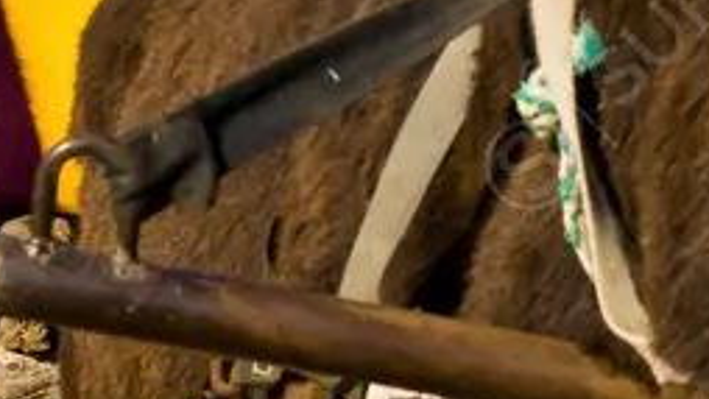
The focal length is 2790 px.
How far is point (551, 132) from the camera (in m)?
2.708
